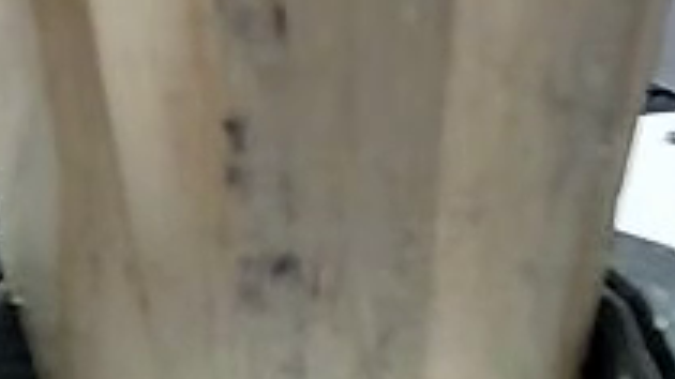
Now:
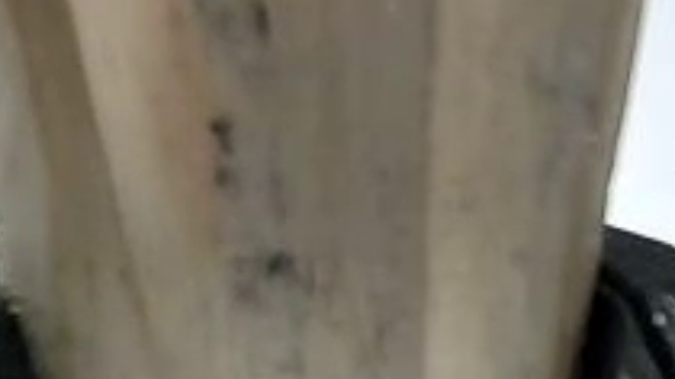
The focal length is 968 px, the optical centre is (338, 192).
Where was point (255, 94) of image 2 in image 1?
moved
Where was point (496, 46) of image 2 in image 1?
moved
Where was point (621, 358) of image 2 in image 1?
on the gripper
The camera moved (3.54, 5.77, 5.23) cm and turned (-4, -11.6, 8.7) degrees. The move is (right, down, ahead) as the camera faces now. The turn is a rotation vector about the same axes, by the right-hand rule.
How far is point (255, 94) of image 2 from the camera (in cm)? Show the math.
Match in image 1: it moved, so can't triangulate
Depth by eye ≈ 5.7 cm
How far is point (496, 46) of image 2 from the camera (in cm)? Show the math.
Match in image 1: it moved, so can't triangulate
Depth by eye ≈ 5.5 cm
